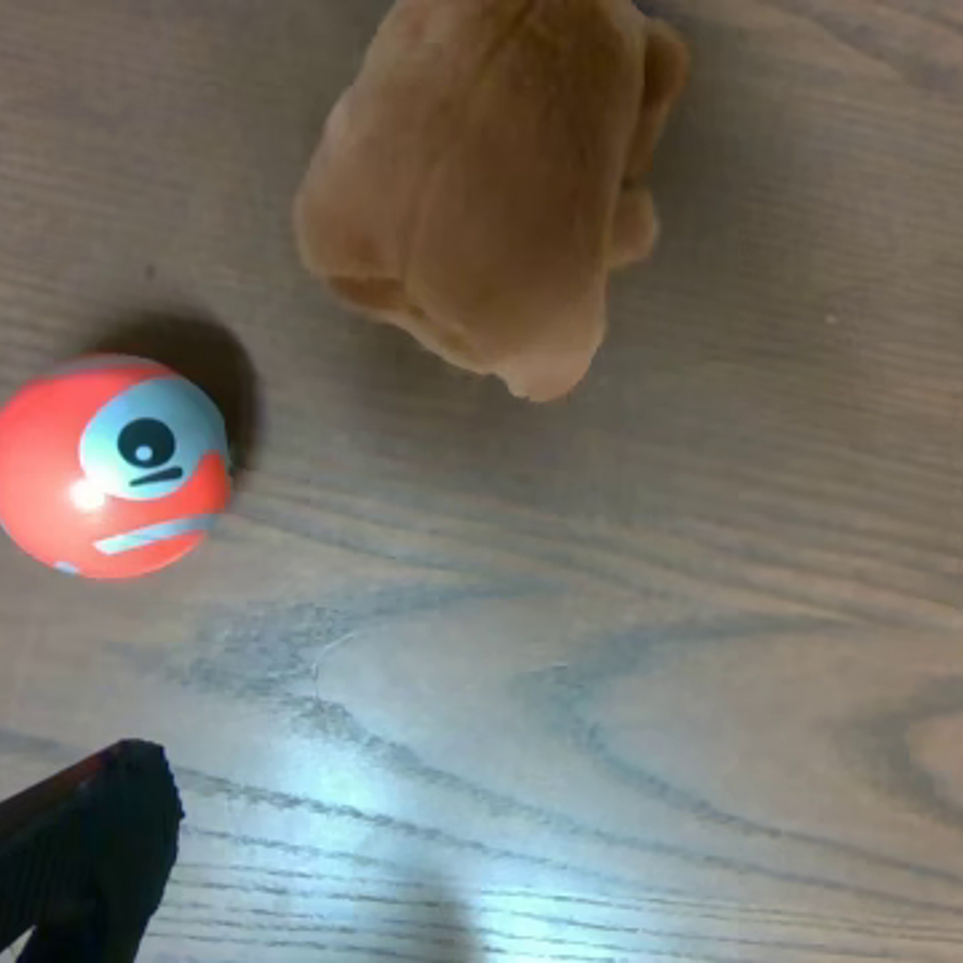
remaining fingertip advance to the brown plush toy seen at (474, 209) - 137 mm
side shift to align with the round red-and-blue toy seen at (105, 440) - left 112 mm
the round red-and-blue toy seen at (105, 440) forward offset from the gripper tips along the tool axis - 119 mm
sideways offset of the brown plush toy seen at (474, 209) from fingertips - left 23 mm
